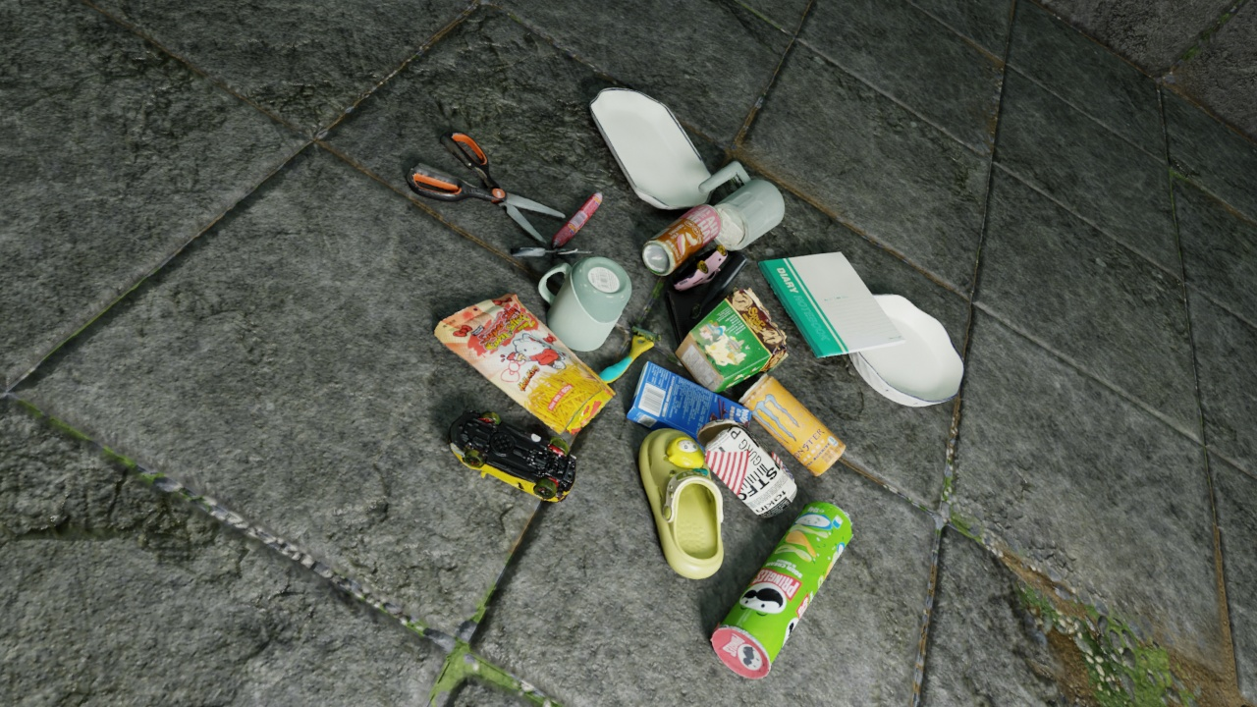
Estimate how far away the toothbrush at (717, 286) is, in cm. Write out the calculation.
Opposite edges: (742, 253), (692, 319)
Actual size parallel to the image plane ~ 12.0 cm
Apparent size = sqrt((742 - 692)**2 + (319 - 253)**2) = 83 px
Focal length ~ 900 px
Depth = focal length * actual size / apparent size = 900 * 12.0 / 83 = 130.1 cm
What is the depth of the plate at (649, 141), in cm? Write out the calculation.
Opposite edges: (615, 88), (687, 208)
Actual size parallel to the image plane ~ 22.5 cm
Apparent size = sqrt((687 - 615)**2 + (208 - 88)**2) = 140 px
Depth = focal length * actual size / apparent size = 900 * 22.5 / 140 = 144.6 cm
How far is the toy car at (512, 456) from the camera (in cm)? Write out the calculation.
Opposite edges: (450, 427), (575, 478)
Actual size parallel to the image plane ~ 15.2 cm
Apparent size = sqrt((575 - 450)**2 + (478 - 427)**2) = 135 px
Depth = focal length * actual size / apparent size = 900 * 15.2 / 135 = 101.3 cm
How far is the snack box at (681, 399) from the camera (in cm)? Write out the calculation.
Opposite edges: (640, 373), (747, 424)
Actual size parallel to the image plane ~ 15.2 cm
Apparent size = sqrt((747 - 640)**2 + (424 - 373)**2) = 119 px
Depth = focal length * actual size / apparent size = 900 * 15.2 / 119 = 115.0 cm
